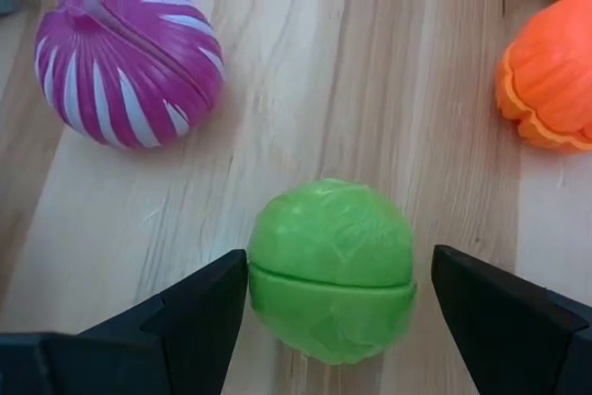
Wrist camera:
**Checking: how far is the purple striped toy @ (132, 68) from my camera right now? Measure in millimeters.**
95 mm

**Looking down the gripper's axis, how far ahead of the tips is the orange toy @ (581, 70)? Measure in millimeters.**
19 mm

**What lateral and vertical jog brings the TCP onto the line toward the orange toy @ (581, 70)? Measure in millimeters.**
right by 74 mm; up by 56 mm

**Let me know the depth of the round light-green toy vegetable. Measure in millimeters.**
88 mm

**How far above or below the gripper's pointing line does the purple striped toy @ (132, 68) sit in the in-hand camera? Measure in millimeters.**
up by 56 mm

